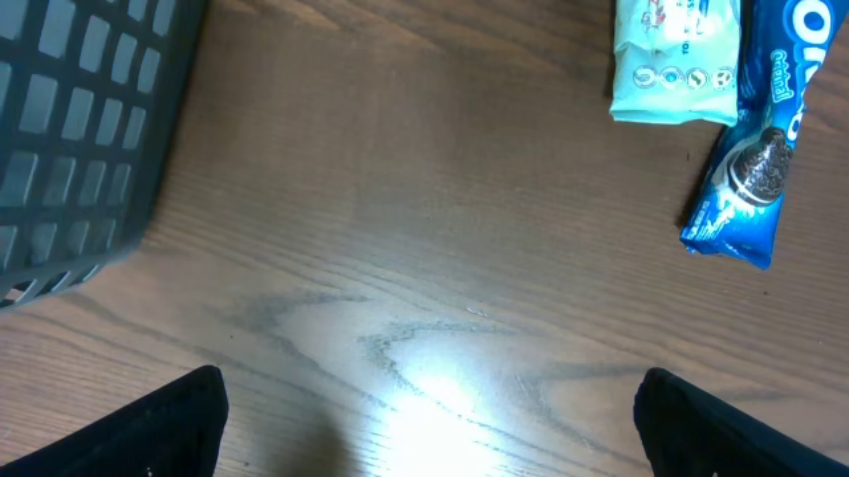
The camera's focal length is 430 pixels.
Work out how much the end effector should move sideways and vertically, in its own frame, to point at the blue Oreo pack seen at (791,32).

Right 0.209 metres and up 0.071 metres.

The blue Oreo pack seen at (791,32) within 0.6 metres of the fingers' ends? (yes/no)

Yes.

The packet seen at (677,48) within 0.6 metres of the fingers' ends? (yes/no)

Yes.

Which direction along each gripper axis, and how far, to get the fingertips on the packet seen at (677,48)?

Right 0.152 metres, up 0.063 metres and forward 0.212 metres.

